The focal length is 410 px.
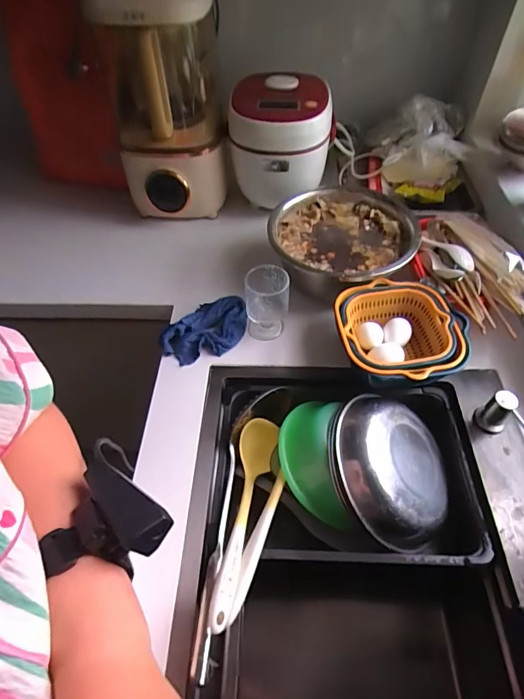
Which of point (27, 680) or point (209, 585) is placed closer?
point (27, 680)

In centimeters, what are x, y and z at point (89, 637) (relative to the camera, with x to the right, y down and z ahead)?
(-9.7, 16.2, 23.0)

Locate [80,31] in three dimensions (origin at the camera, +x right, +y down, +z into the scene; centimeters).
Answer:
(-29.9, -52.3, 67.0)

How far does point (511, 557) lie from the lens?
1.583 ft

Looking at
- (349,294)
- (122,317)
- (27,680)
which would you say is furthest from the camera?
(122,317)

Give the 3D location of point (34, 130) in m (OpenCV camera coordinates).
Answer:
(-0.502, -0.483, 0.902)

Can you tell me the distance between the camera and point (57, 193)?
0.972m

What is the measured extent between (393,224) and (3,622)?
0.742 meters

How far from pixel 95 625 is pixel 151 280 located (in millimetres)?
818

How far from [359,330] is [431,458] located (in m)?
0.207

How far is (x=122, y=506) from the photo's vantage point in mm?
275

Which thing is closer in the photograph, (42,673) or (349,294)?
(42,673)

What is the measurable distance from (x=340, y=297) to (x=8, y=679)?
0.557m

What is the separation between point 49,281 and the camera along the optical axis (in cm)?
101.3

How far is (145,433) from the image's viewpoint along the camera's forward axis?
679mm

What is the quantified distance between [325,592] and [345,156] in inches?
37.93

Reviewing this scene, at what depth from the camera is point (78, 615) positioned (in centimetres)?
23.7

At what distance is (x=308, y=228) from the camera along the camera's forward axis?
748 millimetres

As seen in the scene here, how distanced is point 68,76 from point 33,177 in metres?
0.267

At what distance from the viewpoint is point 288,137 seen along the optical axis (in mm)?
740

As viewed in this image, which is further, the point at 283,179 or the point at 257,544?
the point at 283,179

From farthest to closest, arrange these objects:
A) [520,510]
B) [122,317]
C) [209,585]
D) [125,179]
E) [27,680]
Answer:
1. [125,179]
2. [122,317]
3. [520,510]
4. [209,585]
5. [27,680]

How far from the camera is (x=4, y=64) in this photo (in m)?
0.774
